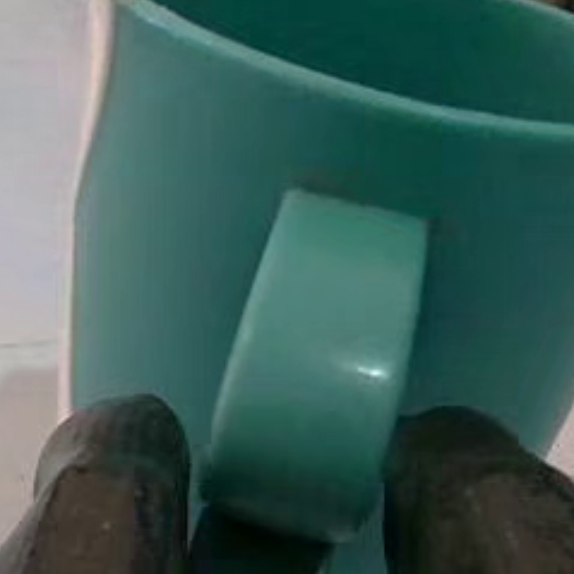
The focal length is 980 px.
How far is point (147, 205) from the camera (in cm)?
11.5
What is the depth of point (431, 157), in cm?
9.6
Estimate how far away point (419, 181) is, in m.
0.10
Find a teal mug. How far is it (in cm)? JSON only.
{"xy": [380, 186], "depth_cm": 9.8}
